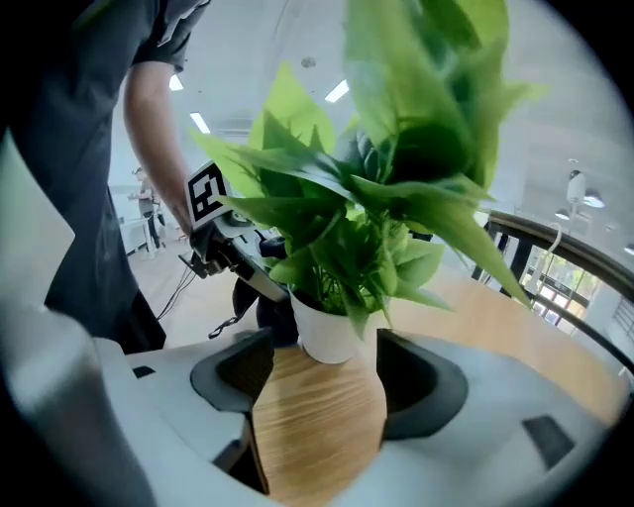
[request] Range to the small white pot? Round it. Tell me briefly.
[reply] Around 15 centimeters.
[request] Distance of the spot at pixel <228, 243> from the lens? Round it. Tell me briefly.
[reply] About 16 centimeters from the camera.
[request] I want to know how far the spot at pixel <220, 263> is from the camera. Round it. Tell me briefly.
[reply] About 18 centimeters.
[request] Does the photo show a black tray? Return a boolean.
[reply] False
